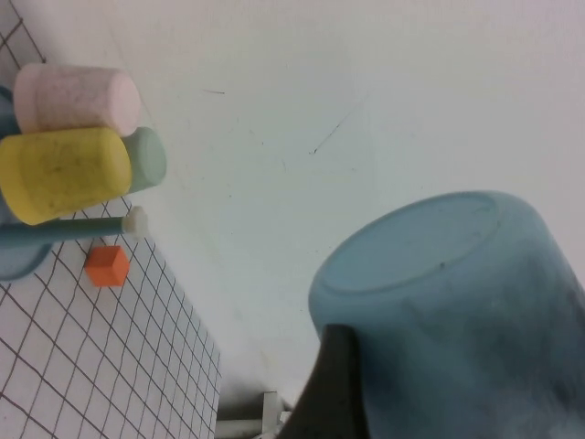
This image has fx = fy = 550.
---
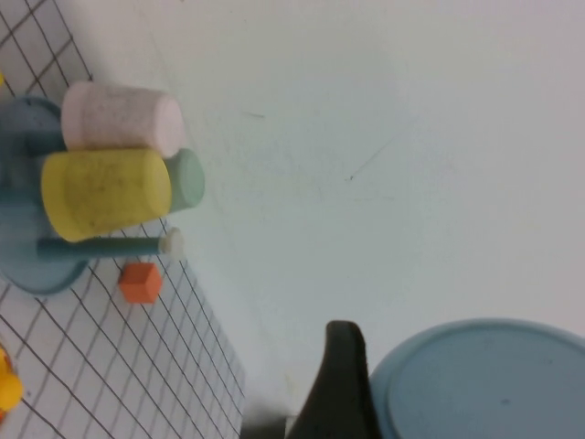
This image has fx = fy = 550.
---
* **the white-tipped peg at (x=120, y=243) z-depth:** 0.561 metres
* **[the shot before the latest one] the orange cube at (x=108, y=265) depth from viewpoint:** 0.711 metres
